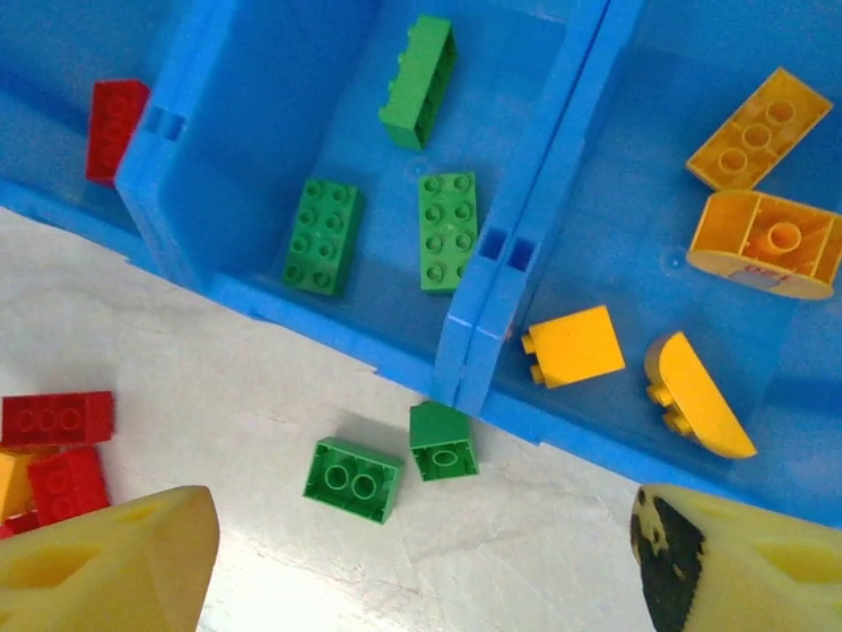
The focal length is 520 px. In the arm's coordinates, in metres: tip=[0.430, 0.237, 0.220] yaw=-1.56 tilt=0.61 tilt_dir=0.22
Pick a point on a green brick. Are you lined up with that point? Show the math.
Green brick: pixel (325, 229)
Spot straight below the gripper: (471, 432)
Error right in the image ~ -0.080 m
Error up in the image ~ 0.113 m
Image right, in the arm's axes = (cos(yaw), sin(yaw)) = (cos(-1.56), sin(-1.56)) = (0.011, -1.000)
Image up, in the arm's axes = (-sin(yaw), cos(yaw)) = (1.000, 0.011)
Move = error right * image right + error up * image up = -0.080 * (0.011, -1.000) + 0.113 * (1.000, 0.011) = (0.112, 0.081) m
Target = tip + move = (0.430, 0.237) + (0.112, 0.081) = (0.542, 0.318) m
Distance to move = sqrt(0.112**2 + 0.081**2) = 0.138 m
Lined up (within 0.02 m)? 0.138 >= 0.02, so no
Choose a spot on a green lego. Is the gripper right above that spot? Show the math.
Green lego: pixel (425, 65)
Spot straight below the gripper: (471, 432)
Error right in the image ~ -0.019 m
Error up in the image ~ 0.195 m
Image right, in the arm's axes = (cos(yaw), sin(yaw)) = (cos(-1.56), sin(-1.56)) = (0.011, -1.000)
Image up, in the arm's axes = (-sin(yaw), cos(yaw)) = (1.000, 0.011)
Move = error right * image right + error up * image up = -0.019 * (0.011, -1.000) + 0.195 * (1.000, 0.011) = (0.195, 0.021) m
Target = tip + move = (0.430, 0.237) + (0.195, 0.021) = (0.625, 0.258) m
Distance to move = sqrt(0.195**2 + 0.021**2) = 0.196 m
Lined up (within 0.02 m)? 0.196 >= 0.02, so no
